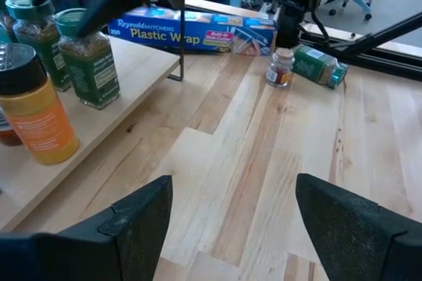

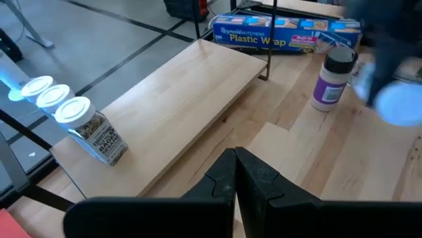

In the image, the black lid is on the right.
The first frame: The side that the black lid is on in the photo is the left.
